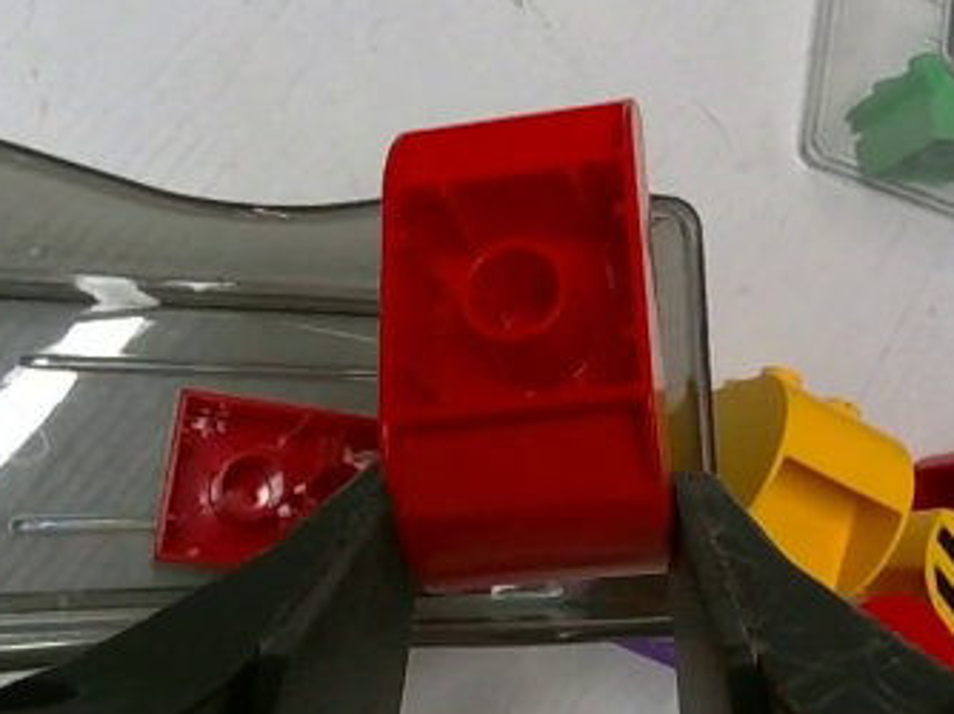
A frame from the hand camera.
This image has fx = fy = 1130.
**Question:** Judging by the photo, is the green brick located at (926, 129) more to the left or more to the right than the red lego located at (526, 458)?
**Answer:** right

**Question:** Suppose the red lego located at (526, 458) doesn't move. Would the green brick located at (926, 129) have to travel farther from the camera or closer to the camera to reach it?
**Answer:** closer

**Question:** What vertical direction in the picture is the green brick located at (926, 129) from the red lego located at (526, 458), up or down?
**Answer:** up

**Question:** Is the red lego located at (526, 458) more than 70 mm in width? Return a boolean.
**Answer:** false

